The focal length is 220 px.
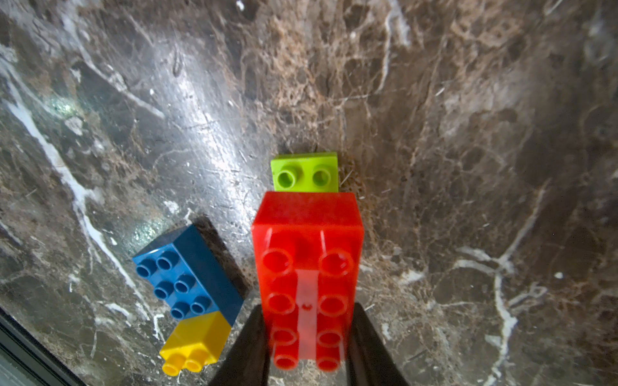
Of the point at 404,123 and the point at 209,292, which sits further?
the point at 209,292

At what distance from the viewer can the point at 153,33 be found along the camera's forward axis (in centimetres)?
9.7

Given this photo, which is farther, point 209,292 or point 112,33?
point 209,292

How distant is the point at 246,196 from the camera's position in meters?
0.123

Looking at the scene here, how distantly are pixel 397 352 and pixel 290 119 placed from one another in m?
0.168

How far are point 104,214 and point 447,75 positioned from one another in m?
0.205

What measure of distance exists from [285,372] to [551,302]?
0.189 m

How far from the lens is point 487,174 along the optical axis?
104 mm

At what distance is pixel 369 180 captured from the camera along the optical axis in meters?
0.111

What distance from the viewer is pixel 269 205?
69 mm

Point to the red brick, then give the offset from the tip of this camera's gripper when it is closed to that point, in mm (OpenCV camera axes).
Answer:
[305, 234], offset (-1, -39, -33)

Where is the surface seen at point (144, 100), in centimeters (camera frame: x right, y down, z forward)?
(-8.2, -4.3, 10.8)

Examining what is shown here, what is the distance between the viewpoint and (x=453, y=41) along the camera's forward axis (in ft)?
0.282

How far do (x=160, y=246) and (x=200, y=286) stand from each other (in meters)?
0.031

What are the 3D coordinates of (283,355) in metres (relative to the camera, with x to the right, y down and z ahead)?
(-0.009, 0.058, 0.083)

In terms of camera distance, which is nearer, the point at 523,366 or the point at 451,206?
the point at 451,206

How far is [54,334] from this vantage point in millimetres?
201

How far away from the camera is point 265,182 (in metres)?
0.118
